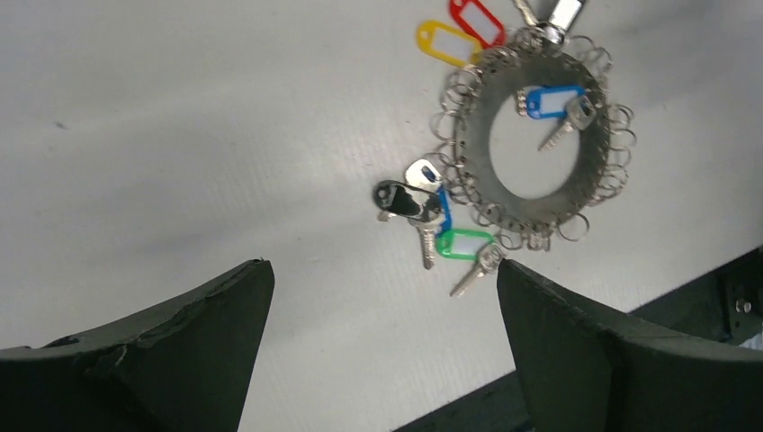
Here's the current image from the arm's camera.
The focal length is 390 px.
Question: To bring the yellow tag located at (443, 40) over to the green-tagged key located at (463, 243), does the robot need to move it down or up in the image?
Answer: Down

Question: Does the yellow tag located at (443, 40) have a width below 1 cm?
Answer: No

Question: Please say whether the black-headed key located at (398, 198) appears left or right of the blue-tagged key located at (551, 101) in the photo.
Answer: Left

Question: is the red tag located at (477, 20) down or up from the black-headed key located at (398, 198) in the frame
Answer: Up

